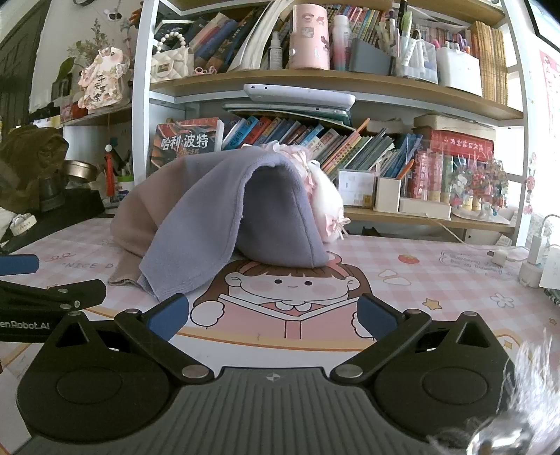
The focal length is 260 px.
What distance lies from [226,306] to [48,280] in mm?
282

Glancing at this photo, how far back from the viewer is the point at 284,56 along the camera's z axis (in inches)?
19.43

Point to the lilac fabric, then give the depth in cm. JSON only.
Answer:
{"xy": [217, 224], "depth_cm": 29.4}

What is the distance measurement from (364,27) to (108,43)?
0.827 m

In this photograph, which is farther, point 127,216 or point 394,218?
point 394,218

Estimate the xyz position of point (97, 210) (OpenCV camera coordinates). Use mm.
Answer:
(-504, -64, 637)

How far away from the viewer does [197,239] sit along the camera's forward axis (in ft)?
0.988

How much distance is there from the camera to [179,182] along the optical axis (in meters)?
0.370

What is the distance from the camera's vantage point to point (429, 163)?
0.501 meters

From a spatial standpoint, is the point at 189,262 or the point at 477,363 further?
the point at 189,262

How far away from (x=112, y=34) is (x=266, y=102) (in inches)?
28.74

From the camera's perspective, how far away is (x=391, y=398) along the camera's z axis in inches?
1.62

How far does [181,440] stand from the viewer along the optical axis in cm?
3.3

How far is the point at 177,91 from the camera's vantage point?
560mm

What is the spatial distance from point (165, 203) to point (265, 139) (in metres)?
0.305

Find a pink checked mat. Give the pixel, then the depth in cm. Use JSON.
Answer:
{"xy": [420, 277], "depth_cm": 32.5}

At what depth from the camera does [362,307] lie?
0.397 ft

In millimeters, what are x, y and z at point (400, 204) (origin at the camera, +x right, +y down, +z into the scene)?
(280, -61, 515)

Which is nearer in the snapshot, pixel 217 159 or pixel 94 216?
pixel 217 159
